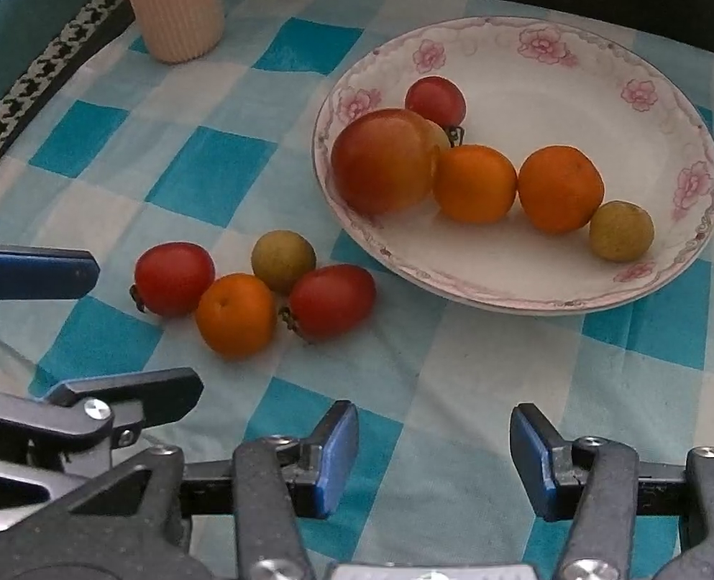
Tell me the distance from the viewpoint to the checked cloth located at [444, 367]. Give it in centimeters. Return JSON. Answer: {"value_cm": 19.9}
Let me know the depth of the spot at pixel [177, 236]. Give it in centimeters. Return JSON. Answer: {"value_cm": 24.8}
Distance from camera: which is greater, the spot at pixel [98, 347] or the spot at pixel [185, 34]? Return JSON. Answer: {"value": "spot at pixel [185, 34]"}
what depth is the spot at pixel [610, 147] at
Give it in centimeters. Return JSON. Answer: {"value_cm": 23.3}
